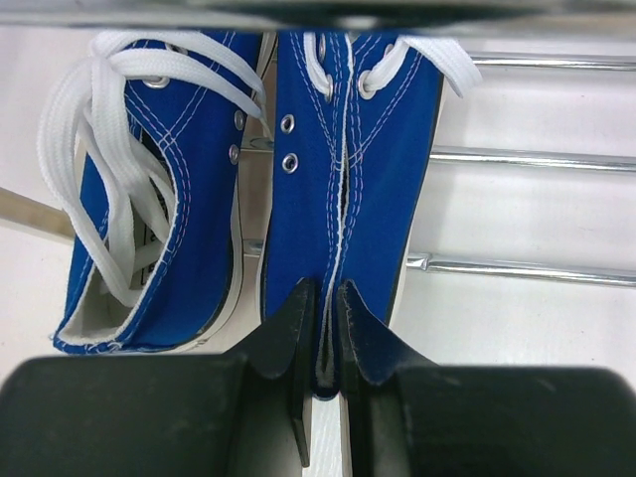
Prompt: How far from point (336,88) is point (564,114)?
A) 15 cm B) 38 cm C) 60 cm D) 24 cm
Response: A

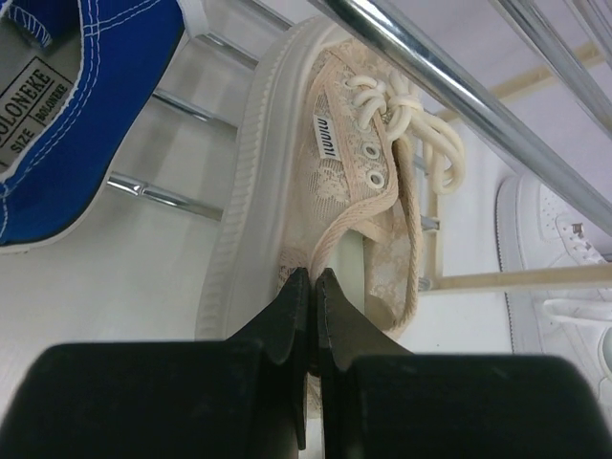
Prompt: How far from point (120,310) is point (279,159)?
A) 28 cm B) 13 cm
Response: B

